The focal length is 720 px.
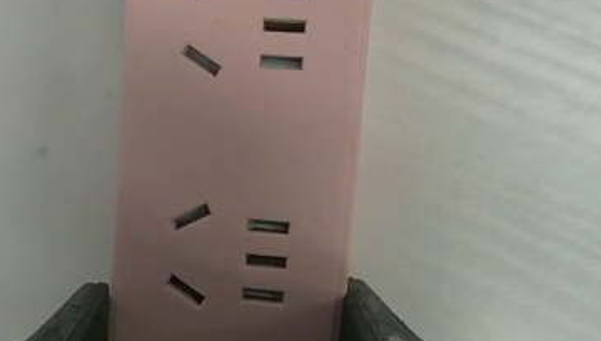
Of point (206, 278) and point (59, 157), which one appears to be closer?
point (206, 278)

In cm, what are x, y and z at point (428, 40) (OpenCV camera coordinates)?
(2.6, -2.7, 15.4)

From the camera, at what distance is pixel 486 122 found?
0.154 m

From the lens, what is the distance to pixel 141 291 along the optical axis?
0.429ft

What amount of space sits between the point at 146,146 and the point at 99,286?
1.15 inches

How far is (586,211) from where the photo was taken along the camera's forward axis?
0.153 m

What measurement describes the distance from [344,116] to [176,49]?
0.032 metres

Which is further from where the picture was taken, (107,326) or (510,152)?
(510,152)

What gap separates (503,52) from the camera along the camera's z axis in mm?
153

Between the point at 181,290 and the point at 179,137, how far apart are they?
0.028 metres

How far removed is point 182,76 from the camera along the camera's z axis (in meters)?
0.128

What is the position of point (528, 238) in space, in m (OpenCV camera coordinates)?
(0.047, 0.014, 0.154)

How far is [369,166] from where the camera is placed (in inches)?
6.15

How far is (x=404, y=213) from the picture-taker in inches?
6.14

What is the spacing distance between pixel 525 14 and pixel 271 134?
61 millimetres

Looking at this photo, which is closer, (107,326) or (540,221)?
(107,326)

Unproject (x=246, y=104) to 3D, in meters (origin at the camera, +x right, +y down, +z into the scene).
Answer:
(-0.010, -0.012, 0.128)

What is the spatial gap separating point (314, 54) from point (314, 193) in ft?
0.079

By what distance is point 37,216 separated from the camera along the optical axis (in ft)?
0.535

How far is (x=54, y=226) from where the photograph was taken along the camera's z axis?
16.3cm

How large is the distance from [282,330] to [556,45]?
0.262 ft
